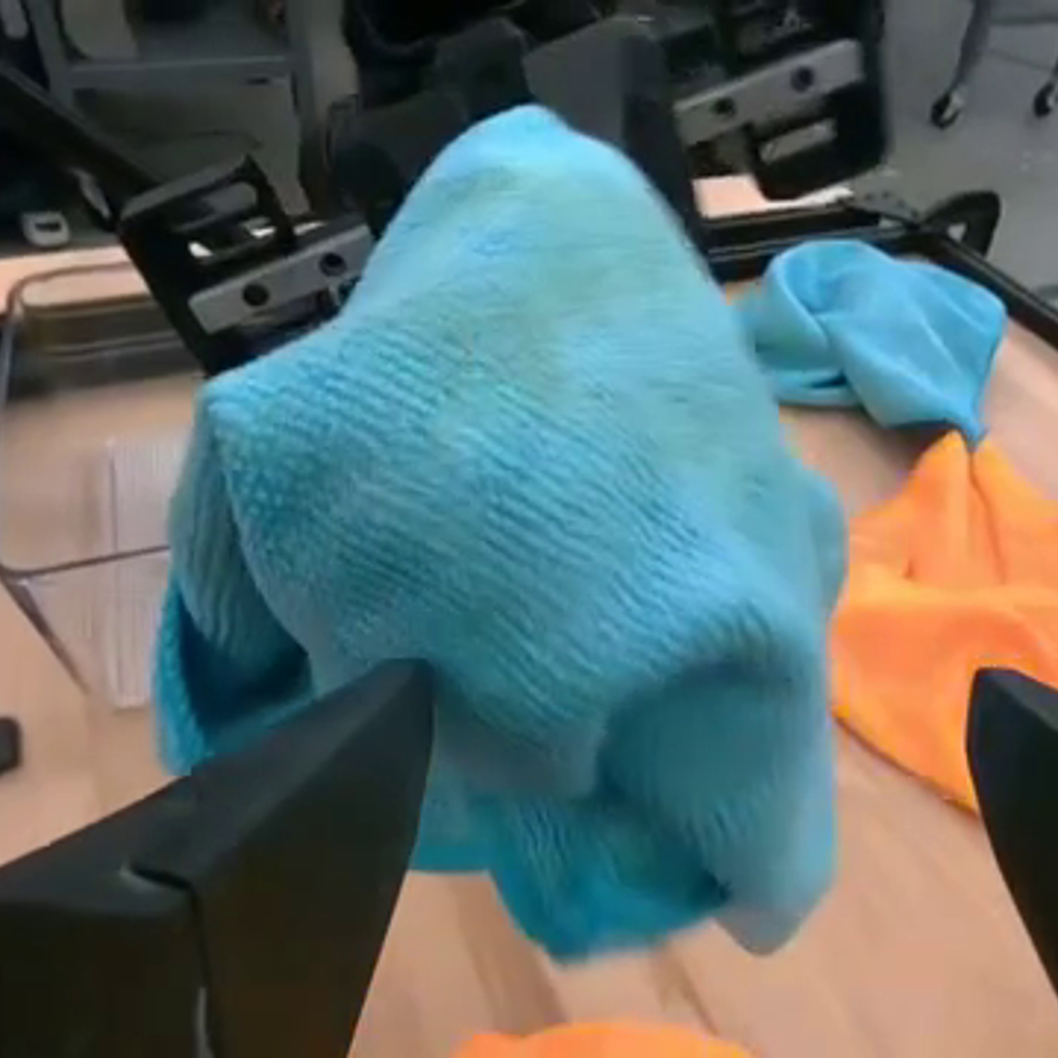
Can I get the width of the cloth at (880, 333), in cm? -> Approximately 17 centimetres
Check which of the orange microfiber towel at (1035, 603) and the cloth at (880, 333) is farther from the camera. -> The cloth
